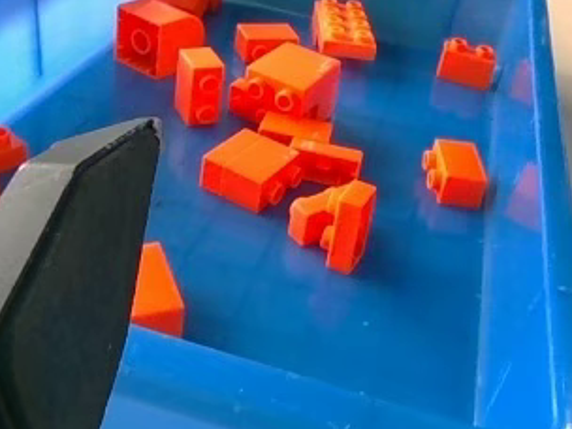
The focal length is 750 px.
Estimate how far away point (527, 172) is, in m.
0.270
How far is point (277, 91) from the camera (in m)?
0.328
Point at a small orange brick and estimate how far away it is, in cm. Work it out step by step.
Pixel: (469, 66)
Edge pixels: (441, 56), (493, 70)
Size in pixels = √((493 - 441)² + (70 - 56)²) = 54 px
Physical size ≈ 3.1 cm
Depth = focal length × physical size / size in pixels = 750 × 3.1 / 54 = 43.1 cm
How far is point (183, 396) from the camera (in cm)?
14.8
